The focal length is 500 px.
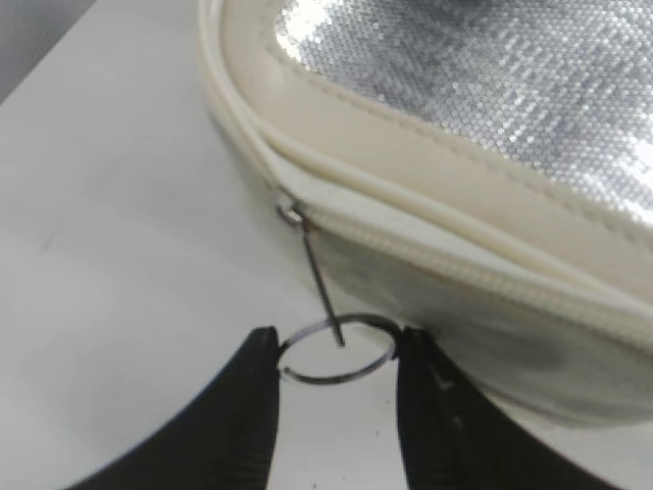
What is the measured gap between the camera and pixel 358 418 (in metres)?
0.170

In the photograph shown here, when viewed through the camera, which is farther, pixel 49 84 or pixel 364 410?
pixel 49 84

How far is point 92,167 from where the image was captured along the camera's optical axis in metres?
0.229

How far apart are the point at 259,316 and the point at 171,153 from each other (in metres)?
0.090

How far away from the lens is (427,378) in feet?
0.307

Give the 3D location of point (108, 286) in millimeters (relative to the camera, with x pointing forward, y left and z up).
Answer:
(202, 87, -23)

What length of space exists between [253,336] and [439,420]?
4.8 cm

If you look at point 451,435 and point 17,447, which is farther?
point 17,447

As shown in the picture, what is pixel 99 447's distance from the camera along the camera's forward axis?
175 mm

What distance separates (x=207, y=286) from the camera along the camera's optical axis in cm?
19.7

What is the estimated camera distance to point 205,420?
80mm

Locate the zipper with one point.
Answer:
[459, 271]

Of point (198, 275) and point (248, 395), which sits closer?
point (248, 395)

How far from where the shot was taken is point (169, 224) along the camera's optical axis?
0.694 feet

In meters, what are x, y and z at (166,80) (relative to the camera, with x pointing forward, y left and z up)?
(0.249, 0.079, 0.073)

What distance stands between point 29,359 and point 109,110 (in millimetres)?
118

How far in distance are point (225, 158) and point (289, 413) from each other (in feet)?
0.369

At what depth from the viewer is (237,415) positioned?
0.081 meters
